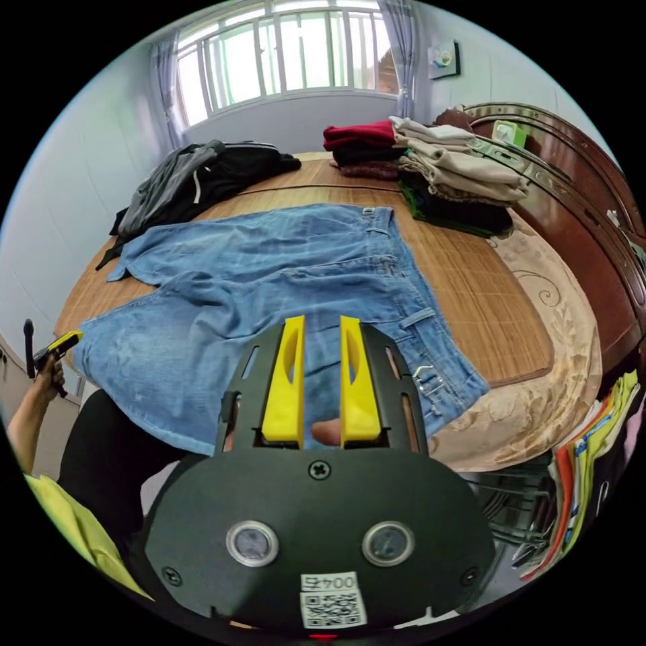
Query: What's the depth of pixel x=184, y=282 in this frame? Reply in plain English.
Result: Depth: 30.1 centimeters.
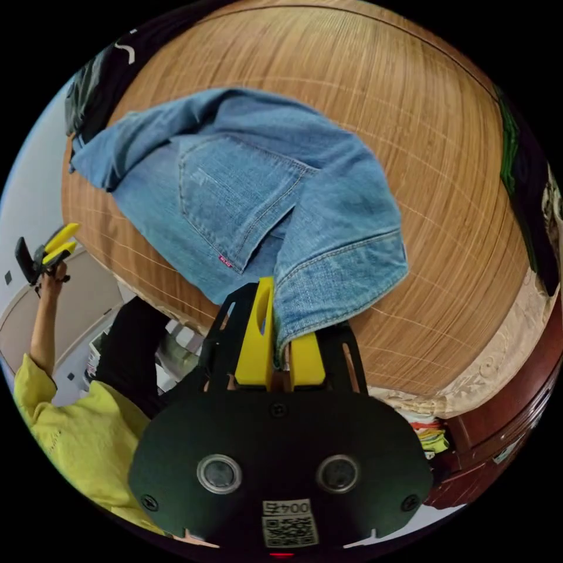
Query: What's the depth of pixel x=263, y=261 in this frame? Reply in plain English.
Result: Depth: 17.6 centimeters.
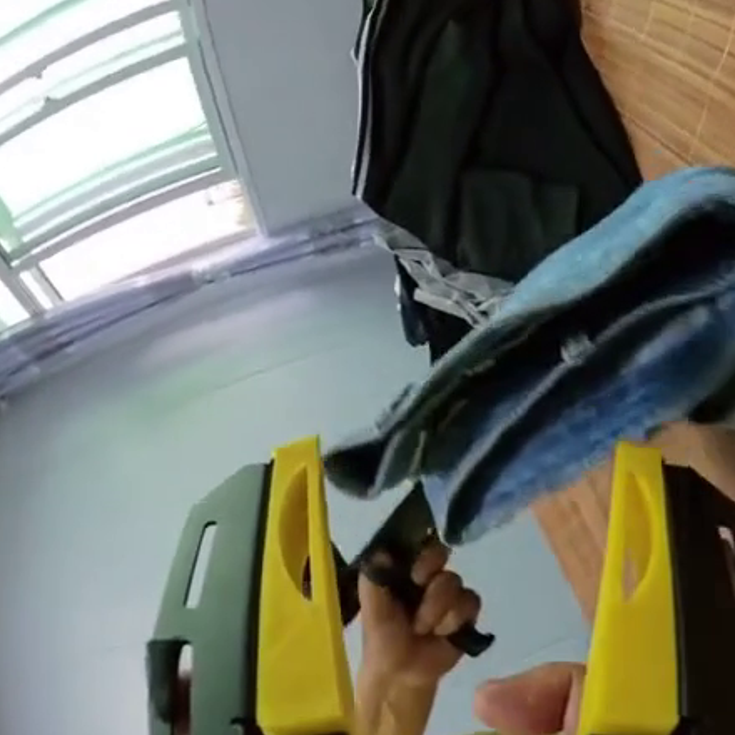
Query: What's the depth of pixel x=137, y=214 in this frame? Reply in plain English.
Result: Depth: 215.2 centimeters.
